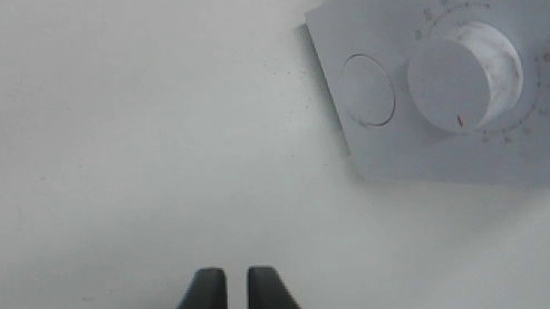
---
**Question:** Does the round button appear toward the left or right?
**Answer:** right

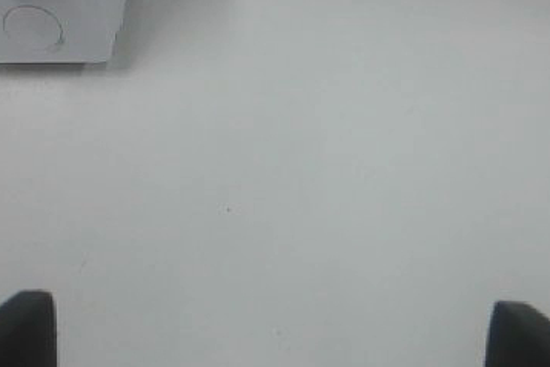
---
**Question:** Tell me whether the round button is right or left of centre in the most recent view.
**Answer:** left

